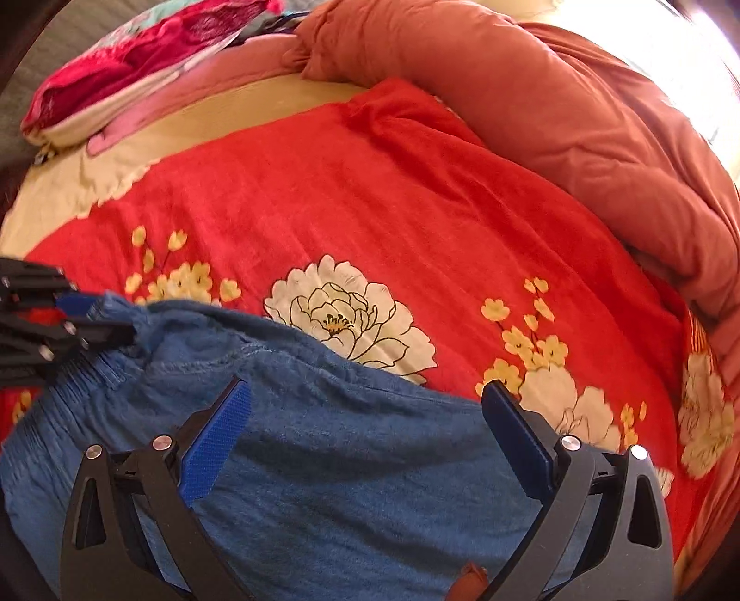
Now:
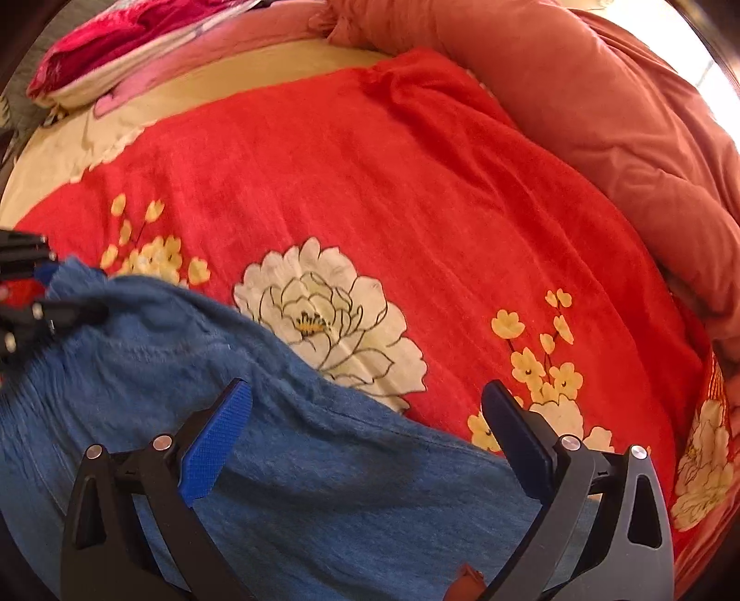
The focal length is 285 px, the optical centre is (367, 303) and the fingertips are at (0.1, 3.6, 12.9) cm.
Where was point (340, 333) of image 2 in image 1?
[361, 328]
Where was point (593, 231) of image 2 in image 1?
[559, 224]
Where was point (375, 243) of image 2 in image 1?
[378, 256]
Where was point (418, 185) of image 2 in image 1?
[404, 204]
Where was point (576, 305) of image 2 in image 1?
[553, 288]
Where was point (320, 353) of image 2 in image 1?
[347, 346]
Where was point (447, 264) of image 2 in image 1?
[437, 266]
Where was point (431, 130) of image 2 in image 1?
[409, 155]
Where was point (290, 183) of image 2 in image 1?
[298, 211]
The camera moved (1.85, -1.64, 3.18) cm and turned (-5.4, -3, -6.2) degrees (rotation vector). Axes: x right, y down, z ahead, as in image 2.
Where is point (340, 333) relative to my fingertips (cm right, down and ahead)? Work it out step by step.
Match in image 1: (361, 328)
Lens distortion: small
Corrected for the turn = (361, 328) rotated by (5.4, 3, 6.2) degrees = (375, 301)
Shift in x = 375 - 340 = 35 px
Pixels from centre = 375 - 367 = 8 px
Depth = (focal length * move right - pixels from centre * move ahead) / shift = (285 * 1.85 - 8 * 3.18) / 35 = (527.25 - 25.44) / 35 = 501.81 / 35 = 14.3 cm
Right of the camera = (x - centre x) * depth / focal length = (340 - 367) * 14.3 / 285 = -1.4 cm
Down from the camera = (y - centre y) * depth / focal length = (333 - 303) * 14.3 / 285 = 1.5 cm
Offset = (right, down, depth) - fingertips = (-1.4, 1.5, 14.3) - (0.1, 3.6, 12.9) = (-1.5, -2.1, 1.4) cm
Between the fingers? no
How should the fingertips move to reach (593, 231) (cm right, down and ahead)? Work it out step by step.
Match in image 1: (559, 224)
Lens distortion: too large to triangulate
Depth by eye ≈ 18.8 cm
Right of the camera ≈ 20.1 cm
Down from the camera ≈ -6.5 cm
Offset = (right, down, depth) - fingertips = (20.1, -6.5, 18.8) - (0.1, 3.6, 12.9) = (20.0, -10.1, 5.9) cm
Between the fingers? no
